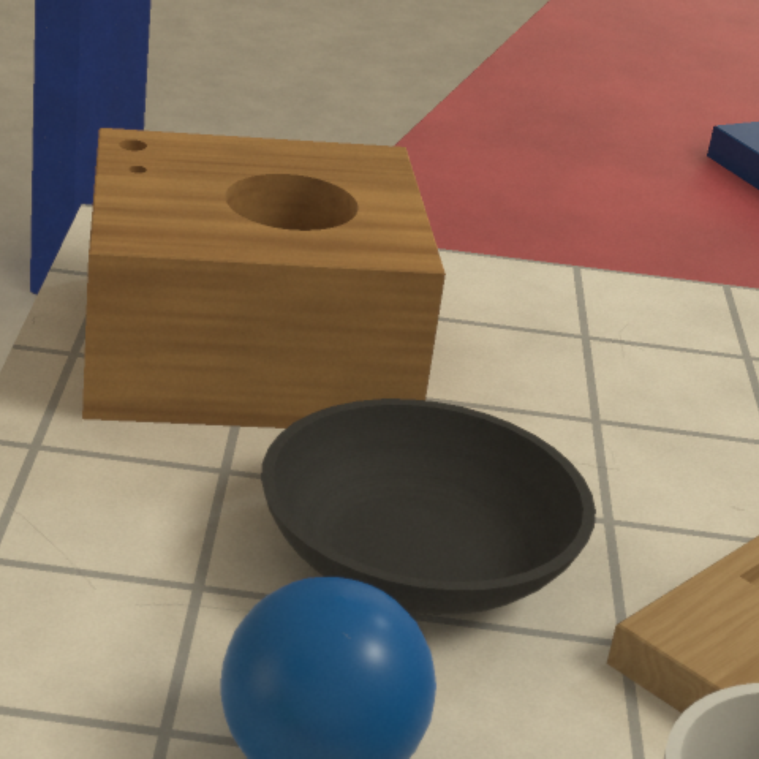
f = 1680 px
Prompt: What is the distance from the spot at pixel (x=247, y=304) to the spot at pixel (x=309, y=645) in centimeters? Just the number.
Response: 14

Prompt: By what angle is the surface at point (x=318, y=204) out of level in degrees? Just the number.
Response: 90

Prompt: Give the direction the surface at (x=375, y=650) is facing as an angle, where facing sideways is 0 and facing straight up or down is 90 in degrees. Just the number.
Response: 54

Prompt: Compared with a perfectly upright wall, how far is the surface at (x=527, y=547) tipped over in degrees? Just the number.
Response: 53

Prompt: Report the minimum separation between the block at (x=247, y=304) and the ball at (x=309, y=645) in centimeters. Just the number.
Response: 11

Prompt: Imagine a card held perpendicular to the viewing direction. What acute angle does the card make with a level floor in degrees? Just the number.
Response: 60

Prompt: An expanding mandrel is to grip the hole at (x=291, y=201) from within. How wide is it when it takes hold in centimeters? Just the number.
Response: 4

